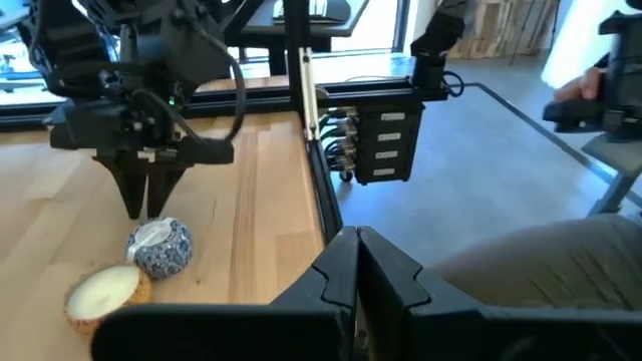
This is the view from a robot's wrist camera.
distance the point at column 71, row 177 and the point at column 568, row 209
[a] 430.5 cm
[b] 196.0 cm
[b] 196.0 cm
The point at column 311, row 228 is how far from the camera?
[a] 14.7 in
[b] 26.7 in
[a] 14.7 in
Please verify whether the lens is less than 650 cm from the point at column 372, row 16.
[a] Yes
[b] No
[a] Yes
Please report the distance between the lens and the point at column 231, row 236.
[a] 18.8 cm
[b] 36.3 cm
[b] 36.3 cm
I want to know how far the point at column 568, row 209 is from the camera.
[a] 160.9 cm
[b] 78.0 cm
[a] 160.9 cm
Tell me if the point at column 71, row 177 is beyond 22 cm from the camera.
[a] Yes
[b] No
[a] Yes
